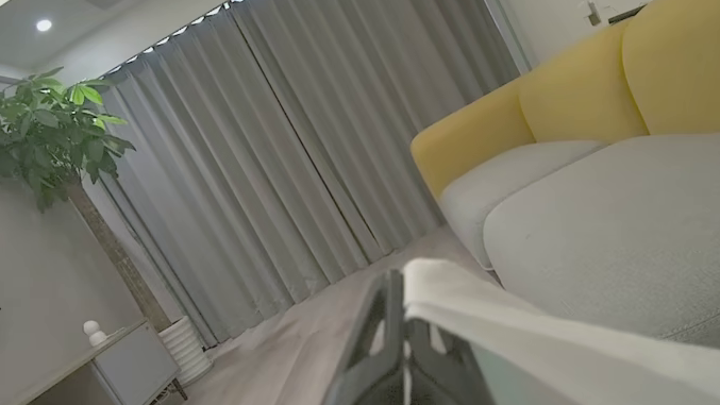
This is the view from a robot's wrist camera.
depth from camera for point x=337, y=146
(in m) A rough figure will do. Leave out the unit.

3.7

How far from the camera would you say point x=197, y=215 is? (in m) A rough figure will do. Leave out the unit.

3.8

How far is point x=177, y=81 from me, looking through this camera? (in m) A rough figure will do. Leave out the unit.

3.8

